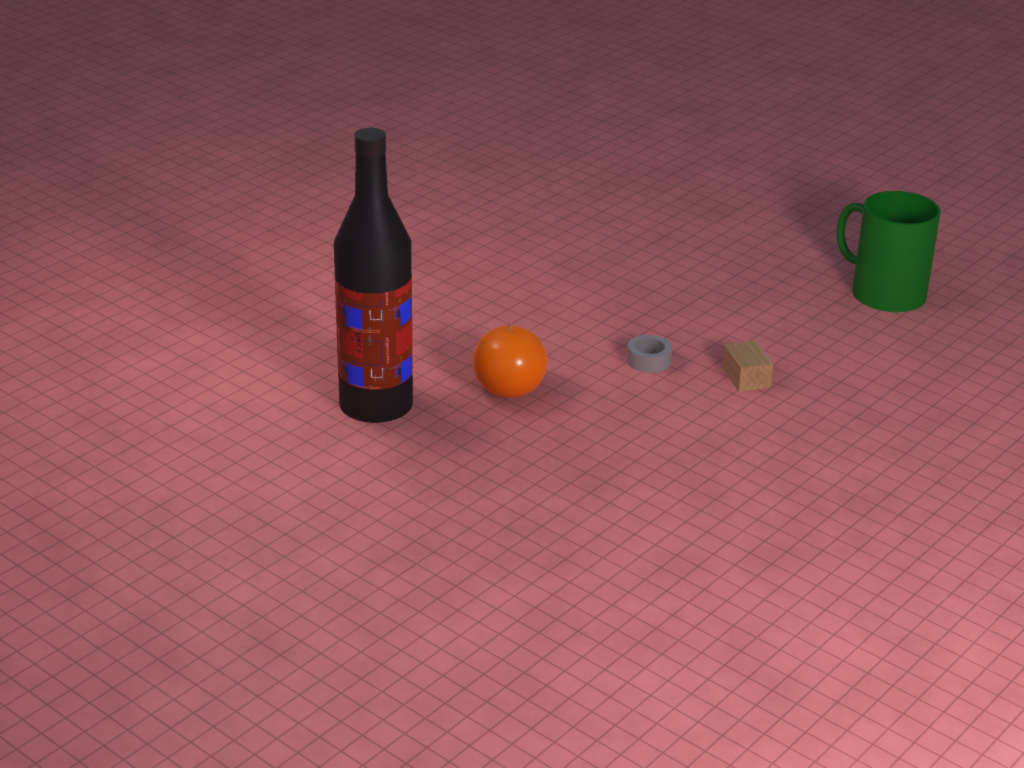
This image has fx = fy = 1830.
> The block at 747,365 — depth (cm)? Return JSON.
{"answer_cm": 191}
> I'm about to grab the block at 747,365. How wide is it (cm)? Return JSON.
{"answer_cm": 5}
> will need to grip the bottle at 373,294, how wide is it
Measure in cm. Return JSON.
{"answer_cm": 7}
